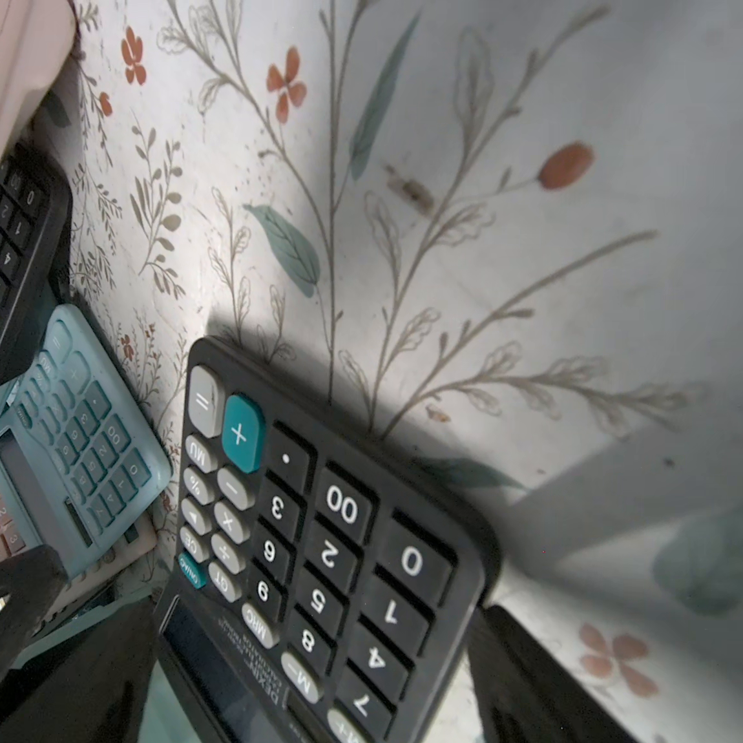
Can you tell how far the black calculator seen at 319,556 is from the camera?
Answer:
Approx. 12.7 centimeters
